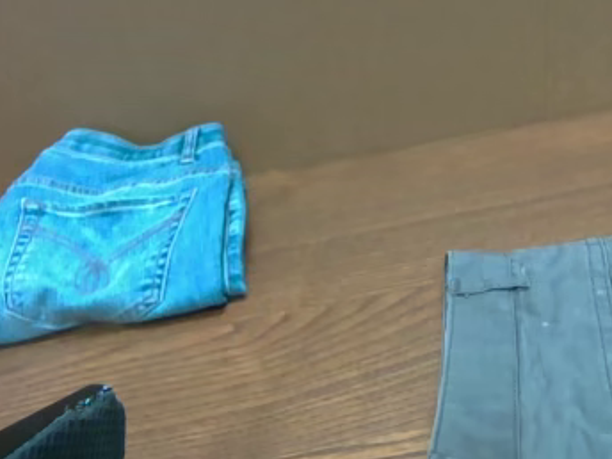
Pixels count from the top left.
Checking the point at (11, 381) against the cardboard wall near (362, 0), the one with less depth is the point at (11, 381).
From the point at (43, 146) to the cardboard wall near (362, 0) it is thirty-five centimetres.
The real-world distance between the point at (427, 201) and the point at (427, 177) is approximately five centimetres.
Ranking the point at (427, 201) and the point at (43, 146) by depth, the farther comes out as the point at (43, 146).
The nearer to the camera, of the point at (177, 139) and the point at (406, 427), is the point at (406, 427).
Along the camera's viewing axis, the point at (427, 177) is fifty-four centimetres out.
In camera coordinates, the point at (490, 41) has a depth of fifty-five centimetres.
